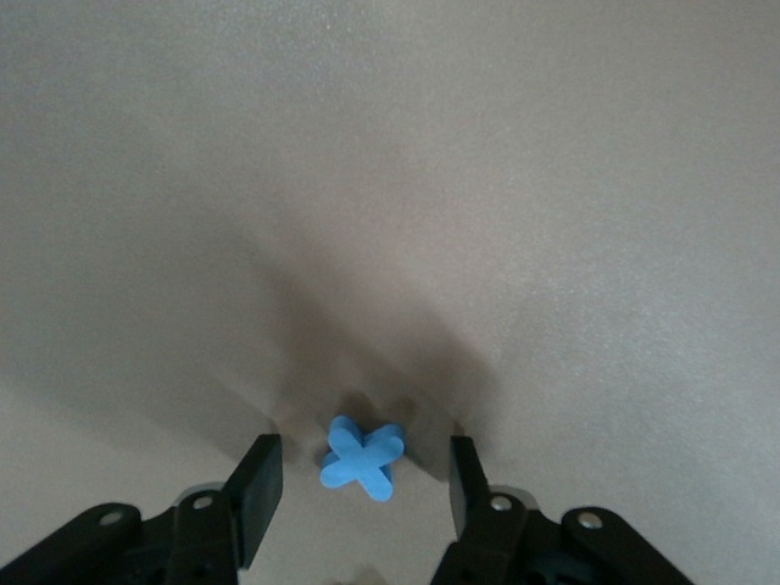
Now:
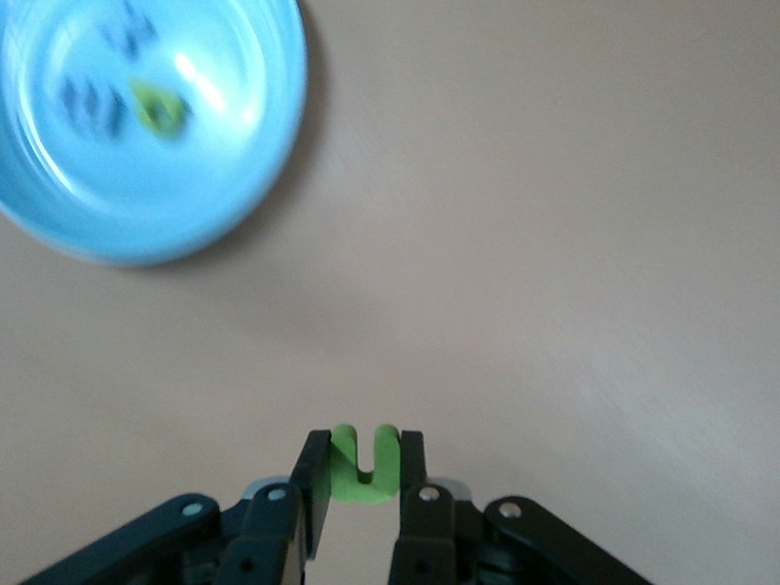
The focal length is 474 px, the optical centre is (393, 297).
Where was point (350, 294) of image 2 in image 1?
out of view
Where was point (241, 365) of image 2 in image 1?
out of view
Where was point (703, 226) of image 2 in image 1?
out of view
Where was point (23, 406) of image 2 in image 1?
out of view
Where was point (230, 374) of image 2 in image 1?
out of view
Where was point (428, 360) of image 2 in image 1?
out of view
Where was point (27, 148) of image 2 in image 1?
out of view
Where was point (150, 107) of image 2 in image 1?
out of view
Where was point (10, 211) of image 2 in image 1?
out of view
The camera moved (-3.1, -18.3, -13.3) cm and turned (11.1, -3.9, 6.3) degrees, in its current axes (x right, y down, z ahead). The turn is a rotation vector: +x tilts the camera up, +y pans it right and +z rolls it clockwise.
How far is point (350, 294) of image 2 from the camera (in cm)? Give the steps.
Match in image 1: out of view, so can't triangulate
Depth ~ 26.3 cm
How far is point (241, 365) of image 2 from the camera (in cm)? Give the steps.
Match in image 1: out of view, so can't triangulate
Depth ~ 27.1 cm
